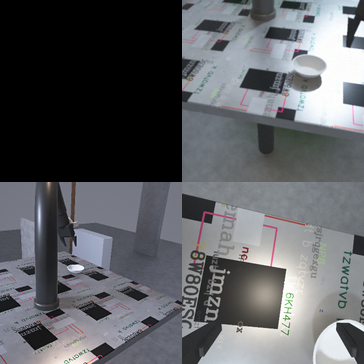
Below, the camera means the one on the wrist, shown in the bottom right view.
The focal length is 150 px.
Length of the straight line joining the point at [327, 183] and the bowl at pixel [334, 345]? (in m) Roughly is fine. 1.23 metres
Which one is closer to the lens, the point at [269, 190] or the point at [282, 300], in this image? The point at [282, 300]
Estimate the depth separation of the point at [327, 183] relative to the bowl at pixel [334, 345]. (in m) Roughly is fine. 0.92 metres
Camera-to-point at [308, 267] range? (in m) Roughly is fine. 0.20 metres
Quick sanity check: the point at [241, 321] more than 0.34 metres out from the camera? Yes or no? No
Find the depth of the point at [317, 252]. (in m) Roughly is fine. 0.20 metres
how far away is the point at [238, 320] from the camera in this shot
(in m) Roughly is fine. 0.18 metres
